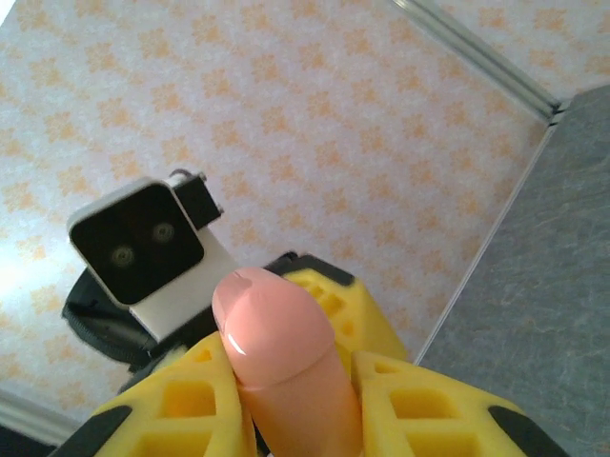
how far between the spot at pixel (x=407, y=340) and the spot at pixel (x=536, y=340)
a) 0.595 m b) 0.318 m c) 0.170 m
b)
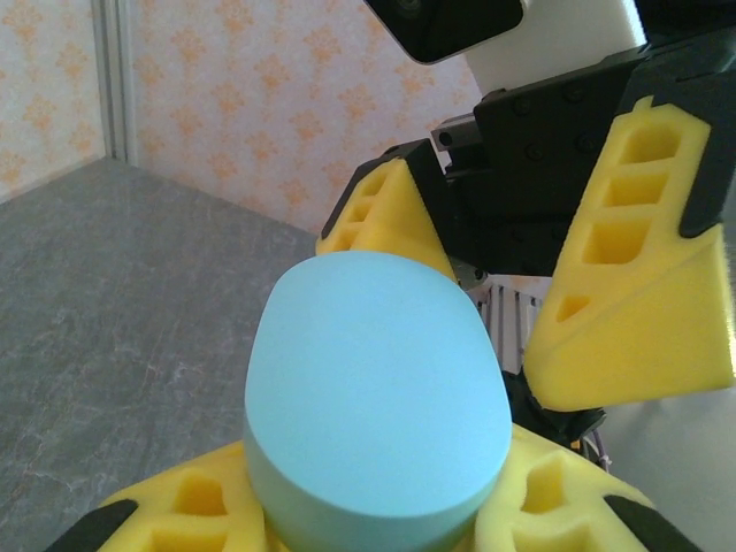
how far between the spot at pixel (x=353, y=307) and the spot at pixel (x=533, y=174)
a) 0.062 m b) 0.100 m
b)
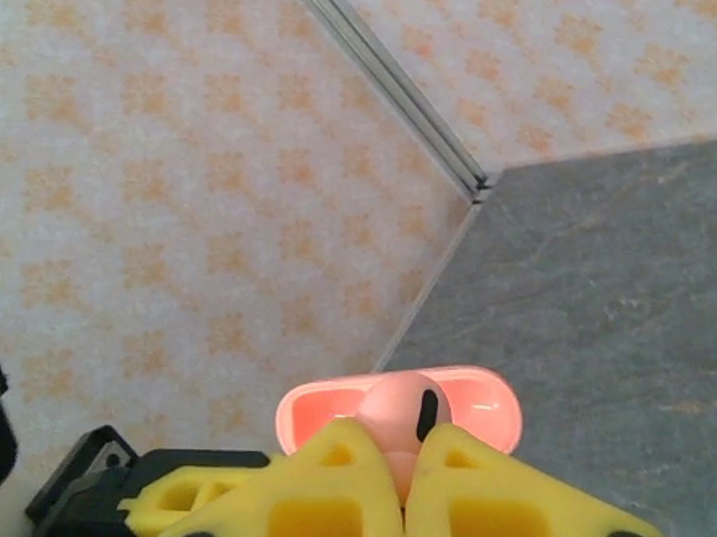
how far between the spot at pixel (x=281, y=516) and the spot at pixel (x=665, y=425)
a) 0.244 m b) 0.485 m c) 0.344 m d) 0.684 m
b)
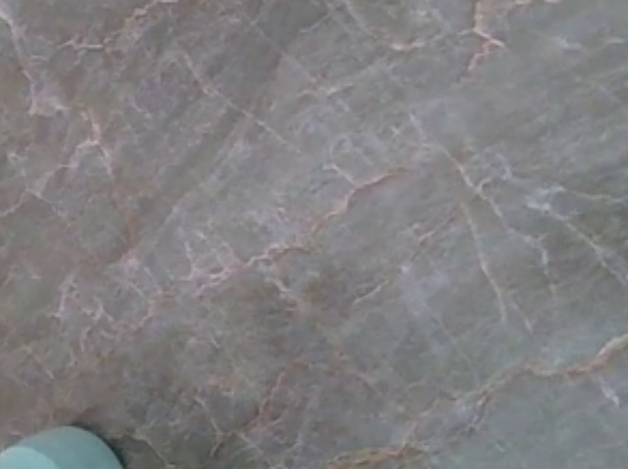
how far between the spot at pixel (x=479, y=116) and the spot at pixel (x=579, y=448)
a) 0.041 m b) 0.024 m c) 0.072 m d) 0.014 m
c)
